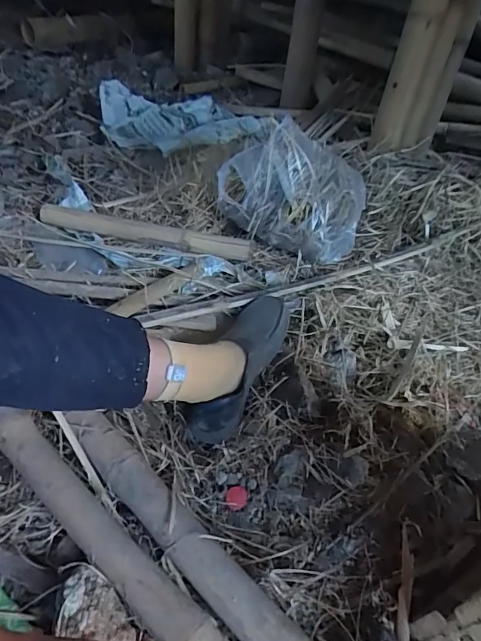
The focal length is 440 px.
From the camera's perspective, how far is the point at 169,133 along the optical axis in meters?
1.317

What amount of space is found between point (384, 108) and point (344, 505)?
101.4 cm

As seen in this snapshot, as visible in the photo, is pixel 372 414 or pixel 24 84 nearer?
pixel 372 414

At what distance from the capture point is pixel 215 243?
897 mm

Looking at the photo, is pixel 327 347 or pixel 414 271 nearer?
pixel 327 347

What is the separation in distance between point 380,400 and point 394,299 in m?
0.217

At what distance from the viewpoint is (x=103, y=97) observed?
126.8 cm

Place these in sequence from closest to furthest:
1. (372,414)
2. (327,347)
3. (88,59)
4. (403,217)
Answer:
1. (372,414)
2. (327,347)
3. (403,217)
4. (88,59)

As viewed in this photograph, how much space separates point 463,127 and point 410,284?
79.4 centimetres

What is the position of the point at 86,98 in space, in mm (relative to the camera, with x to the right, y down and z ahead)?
(-516, -748, 1491)

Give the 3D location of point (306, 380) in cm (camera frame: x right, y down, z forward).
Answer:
(10.8, 9.9, 73.3)

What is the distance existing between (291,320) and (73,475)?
45.4 cm

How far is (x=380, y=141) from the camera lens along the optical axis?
1.153 meters

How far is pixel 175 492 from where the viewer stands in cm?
55.5

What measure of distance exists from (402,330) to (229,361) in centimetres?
36.9

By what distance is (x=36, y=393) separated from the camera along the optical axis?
1.577ft

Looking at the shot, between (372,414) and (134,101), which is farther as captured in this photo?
(134,101)

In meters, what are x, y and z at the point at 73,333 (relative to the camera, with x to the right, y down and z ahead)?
(-0.183, 0.015, 0.485)

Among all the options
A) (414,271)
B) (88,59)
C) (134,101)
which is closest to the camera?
(414,271)

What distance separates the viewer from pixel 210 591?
1.589ft

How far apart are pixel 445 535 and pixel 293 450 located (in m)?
0.226

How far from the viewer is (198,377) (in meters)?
0.616

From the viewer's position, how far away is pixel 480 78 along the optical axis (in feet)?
4.024
